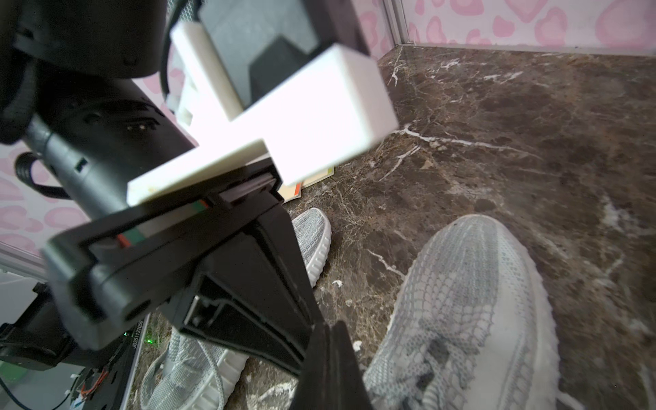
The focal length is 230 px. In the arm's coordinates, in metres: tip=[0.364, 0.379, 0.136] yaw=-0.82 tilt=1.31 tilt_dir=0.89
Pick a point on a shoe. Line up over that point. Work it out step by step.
Shoe: at (468, 352)
Where the gripper would land: (403, 394)
Offset right in the image: about 0.051 m
Offset up in the image: about 0.009 m
Image right, in the arm's axes = (cos(yaw), sin(yaw)) = (cos(-0.82), sin(-0.82)) = (0.682, -0.731)
Image up, in the arm's axes = (-sin(yaw), cos(yaw)) = (0.731, 0.682)
Move = offset right * image right + offset up * image up = 0.051 * (0.682, -0.731) + 0.009 * (0.731, 0.682) = (0.041, -0.031) m
Goal = tip + move = (0.364, 0.379) + (0.041, -0.031) = (0.405, 0.348) m
Distance to move = sqrt(0.041^2 + (-0.031)^2) = 0.051 m
Lined up before the move (within 0.02 m)? 0.051 >= 0.02, so no
